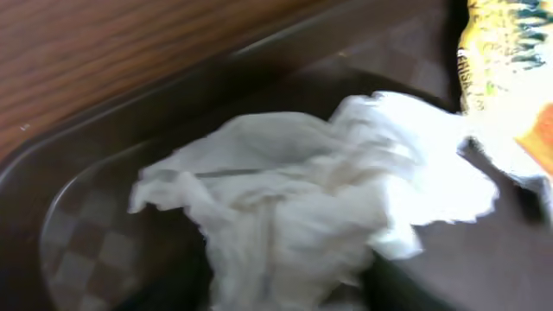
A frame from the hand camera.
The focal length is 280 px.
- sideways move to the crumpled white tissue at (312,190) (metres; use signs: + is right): 0.011
